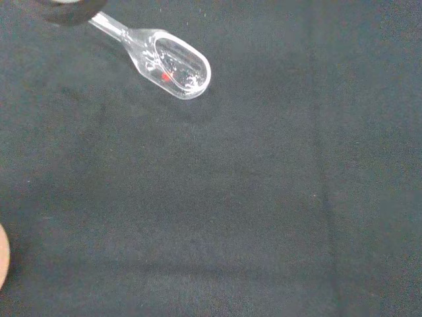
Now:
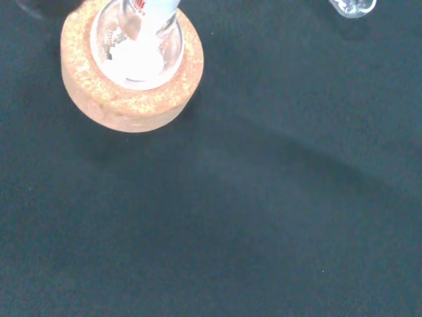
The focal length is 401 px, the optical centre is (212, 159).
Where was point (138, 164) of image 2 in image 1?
out of view
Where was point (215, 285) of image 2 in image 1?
out of view
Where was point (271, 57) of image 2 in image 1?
[105, 178]
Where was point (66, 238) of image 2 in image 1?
out of view
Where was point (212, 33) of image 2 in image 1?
[29, 179]
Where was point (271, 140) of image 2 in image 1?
[119, 276]
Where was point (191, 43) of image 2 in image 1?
out of view
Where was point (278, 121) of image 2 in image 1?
[124, 249]
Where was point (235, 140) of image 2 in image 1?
[72, 294]
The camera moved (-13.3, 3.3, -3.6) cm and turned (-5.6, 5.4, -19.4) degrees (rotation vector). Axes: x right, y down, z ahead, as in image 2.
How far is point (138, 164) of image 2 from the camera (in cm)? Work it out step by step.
Match in image 1: out of view, so can't triangulate
Depth ≈ 23.6 cm
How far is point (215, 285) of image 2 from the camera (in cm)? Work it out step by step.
Match in image 1: out of view, so can't triangulate
Depth ≈ 23.2 cm
